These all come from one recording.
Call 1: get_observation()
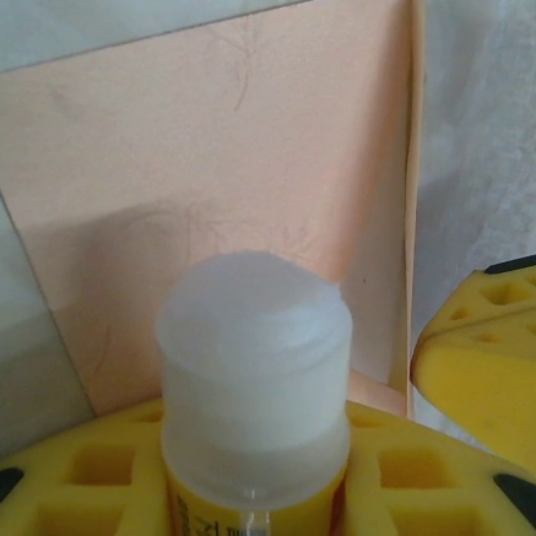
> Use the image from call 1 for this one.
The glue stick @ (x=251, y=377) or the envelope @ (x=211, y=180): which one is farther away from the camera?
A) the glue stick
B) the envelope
B) the envelope
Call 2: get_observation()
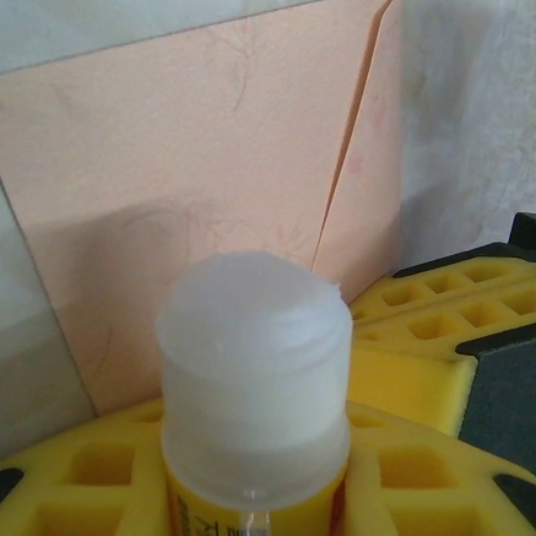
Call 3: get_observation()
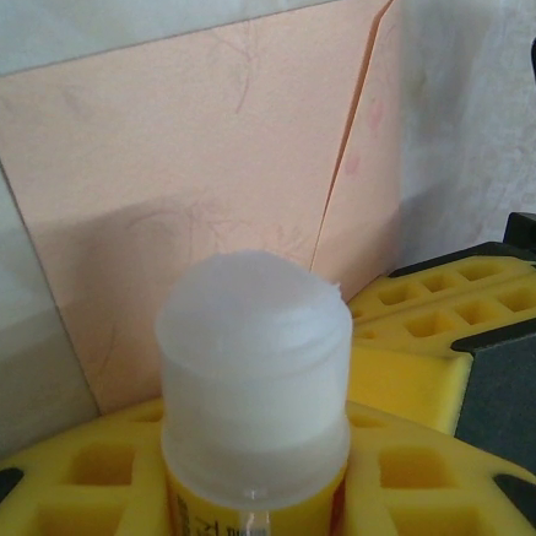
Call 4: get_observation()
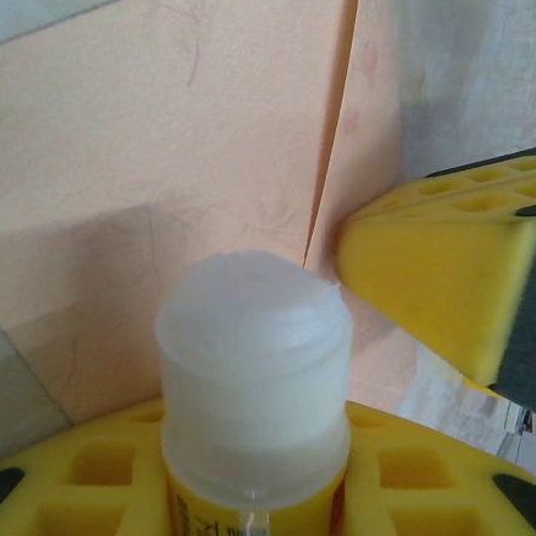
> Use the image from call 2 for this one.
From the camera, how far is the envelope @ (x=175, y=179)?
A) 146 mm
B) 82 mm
B) 82 mm
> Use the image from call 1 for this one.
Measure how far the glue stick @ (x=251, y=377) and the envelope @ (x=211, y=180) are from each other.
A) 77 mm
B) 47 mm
B) 47 mm
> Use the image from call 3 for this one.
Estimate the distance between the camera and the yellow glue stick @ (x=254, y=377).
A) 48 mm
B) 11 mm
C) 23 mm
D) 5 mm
A) 48 mm
